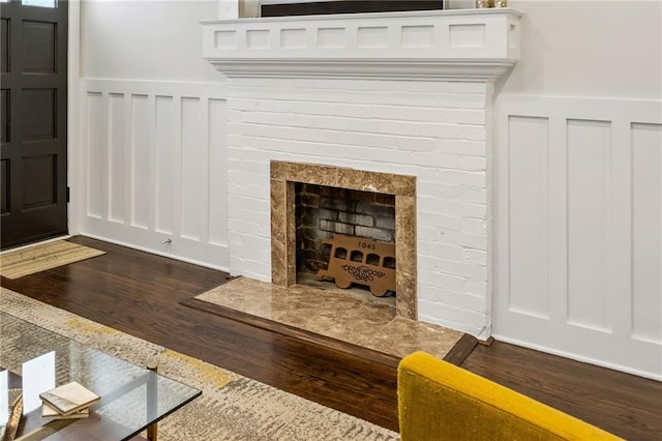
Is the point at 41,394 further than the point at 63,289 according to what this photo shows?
No

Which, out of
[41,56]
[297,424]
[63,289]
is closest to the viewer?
[297,424]

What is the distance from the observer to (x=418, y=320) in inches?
125

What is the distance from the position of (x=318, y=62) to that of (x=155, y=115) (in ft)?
5.08

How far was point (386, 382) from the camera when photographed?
2582 millimetres

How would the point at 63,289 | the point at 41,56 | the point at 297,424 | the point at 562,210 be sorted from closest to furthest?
the point at 297,424 → the point at 562,210 → the point at 63,289 → the point at 41,56

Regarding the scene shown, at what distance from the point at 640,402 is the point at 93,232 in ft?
12.7

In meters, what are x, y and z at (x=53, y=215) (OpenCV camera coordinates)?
(-2.08, -0.03, 4.65)

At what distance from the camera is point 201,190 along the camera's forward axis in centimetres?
407

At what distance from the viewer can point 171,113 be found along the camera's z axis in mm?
4133

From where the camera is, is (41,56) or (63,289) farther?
(41,56)

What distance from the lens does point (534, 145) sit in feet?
9.27

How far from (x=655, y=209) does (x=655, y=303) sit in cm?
40

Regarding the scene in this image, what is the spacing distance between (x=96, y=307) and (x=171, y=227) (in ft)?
3.38

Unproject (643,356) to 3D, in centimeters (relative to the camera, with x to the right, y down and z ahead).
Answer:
(133, 58, 264)

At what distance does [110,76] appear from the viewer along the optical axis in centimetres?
447

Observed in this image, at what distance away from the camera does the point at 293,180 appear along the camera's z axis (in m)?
3.49

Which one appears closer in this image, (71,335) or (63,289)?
(71,335)

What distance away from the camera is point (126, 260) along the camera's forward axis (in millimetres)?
4211

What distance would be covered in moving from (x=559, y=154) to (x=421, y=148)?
0.64 metres

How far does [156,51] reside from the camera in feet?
13.6

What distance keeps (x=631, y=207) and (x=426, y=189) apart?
912 millimetres

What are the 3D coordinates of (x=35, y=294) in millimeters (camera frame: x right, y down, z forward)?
(-1680, 421, 3527)
